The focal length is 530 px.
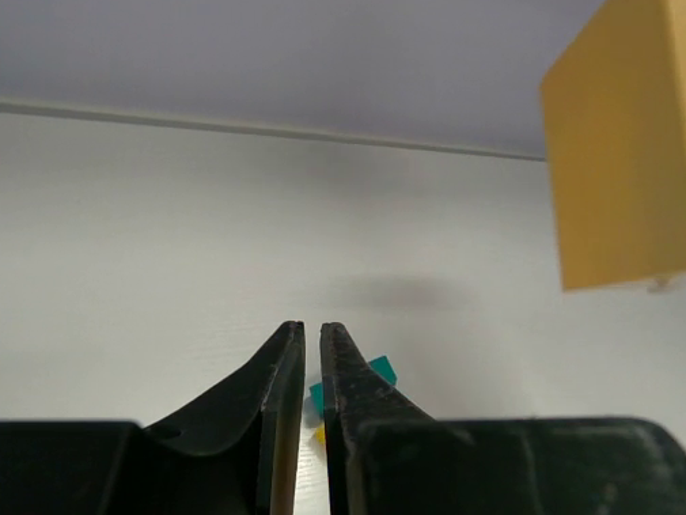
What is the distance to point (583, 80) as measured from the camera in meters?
0.408

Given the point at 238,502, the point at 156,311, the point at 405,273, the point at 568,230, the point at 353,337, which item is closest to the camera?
the point at 238,502

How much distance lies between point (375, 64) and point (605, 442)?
72.0cm

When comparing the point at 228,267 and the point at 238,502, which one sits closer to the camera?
the point at 238,502

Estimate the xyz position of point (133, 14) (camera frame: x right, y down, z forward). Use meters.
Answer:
(-0.227, -0.263, 0.575)

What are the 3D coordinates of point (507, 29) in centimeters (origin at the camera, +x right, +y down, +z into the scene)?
(21.5, -29.9, 70.6)

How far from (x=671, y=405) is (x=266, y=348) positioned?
67.7 centimetres

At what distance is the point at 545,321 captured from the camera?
64.8 centimetres

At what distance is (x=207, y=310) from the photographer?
0.496 meters

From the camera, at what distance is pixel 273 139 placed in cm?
68.6

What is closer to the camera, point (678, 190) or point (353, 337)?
point (678, 190)

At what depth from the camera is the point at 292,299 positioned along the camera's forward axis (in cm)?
53.8

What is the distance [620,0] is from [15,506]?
1.406 ft

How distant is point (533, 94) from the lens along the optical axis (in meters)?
0.809

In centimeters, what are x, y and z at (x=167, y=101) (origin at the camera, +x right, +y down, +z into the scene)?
(-22.1, -19.6, 66.8)

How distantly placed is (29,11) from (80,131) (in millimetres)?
126

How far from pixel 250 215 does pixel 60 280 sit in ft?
0.677

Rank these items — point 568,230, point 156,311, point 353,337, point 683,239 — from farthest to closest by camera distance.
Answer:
point 353,337
point 156,311
point 568,230
point 683,239

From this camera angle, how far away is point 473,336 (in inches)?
23.26

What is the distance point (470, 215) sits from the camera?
728 millimetres

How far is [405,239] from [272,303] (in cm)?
20.4

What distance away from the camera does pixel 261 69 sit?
66.7cm

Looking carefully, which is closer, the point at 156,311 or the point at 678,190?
the point at 678,190
